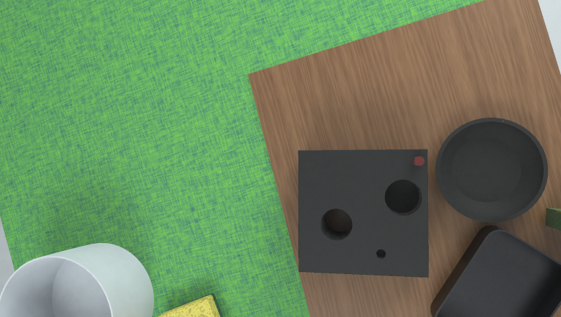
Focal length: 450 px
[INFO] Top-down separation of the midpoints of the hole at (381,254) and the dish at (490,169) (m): 0.128 m
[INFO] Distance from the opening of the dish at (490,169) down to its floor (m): 0.017 m
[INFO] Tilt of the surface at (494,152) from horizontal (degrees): 0°
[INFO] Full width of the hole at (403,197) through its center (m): 0.033 m
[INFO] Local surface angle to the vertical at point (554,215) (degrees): 0°
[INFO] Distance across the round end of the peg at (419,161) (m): 0.008 m
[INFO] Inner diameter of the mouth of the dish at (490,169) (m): 0.092 m
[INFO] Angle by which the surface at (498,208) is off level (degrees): 45°
